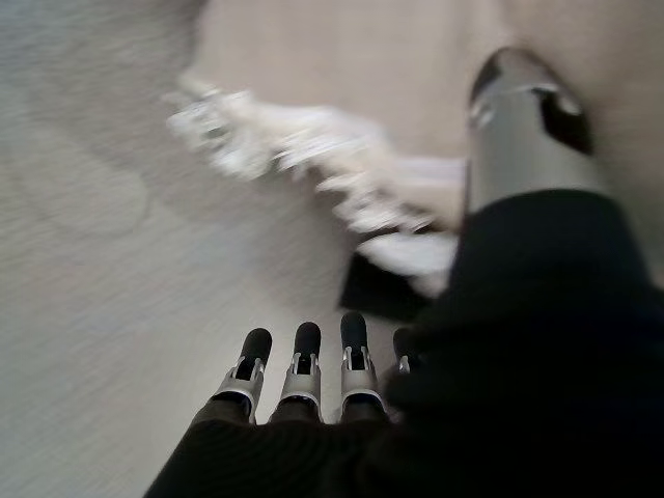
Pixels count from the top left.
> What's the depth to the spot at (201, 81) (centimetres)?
24.0 cm.
